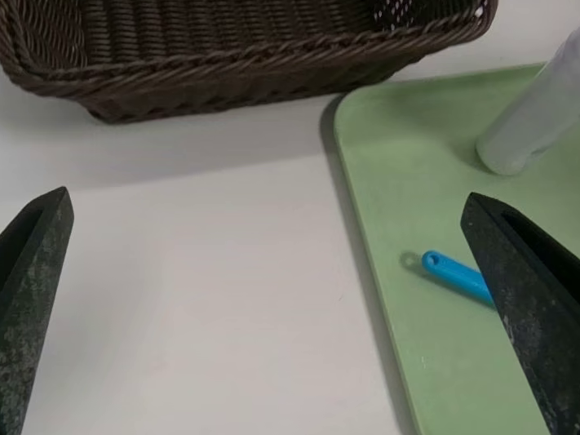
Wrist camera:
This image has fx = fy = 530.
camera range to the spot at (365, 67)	14.4 inches
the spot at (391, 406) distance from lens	13.0 inches
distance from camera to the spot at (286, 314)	13.5 inches
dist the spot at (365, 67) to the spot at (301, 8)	4.0 inches
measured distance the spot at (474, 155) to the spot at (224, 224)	7.5 inches
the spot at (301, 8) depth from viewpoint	16.9 inches
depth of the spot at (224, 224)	14.3 inches
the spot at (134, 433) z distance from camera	12.0 inches
